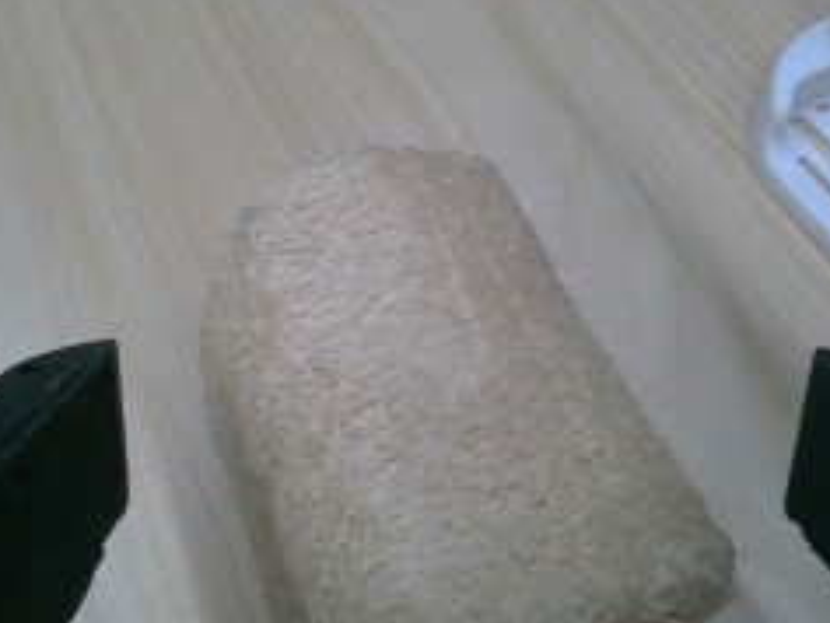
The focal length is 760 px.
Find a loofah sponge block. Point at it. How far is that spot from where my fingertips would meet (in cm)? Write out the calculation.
Where the fingertips would meet: pixel (440, 362), depth ~ 11.2 cm
Loofah sponge block: pixel (499, 554), depth ~ 8.7 cm
Ahead = object depth - fingertip depth = 8.7 - 11.2 = -2.5 cm
Right of the fingertips ~ 0.5 cm
Down from the fingertips ~ 2.0 cm
Distance = sqrt(ahead**2 + right**2 + down**2) = sqrt((-2.5)**2 + 0.5**2 + 2.0**2) = 3.2 cm
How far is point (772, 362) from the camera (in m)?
0.164
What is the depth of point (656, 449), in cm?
9.9
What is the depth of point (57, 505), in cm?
7.3
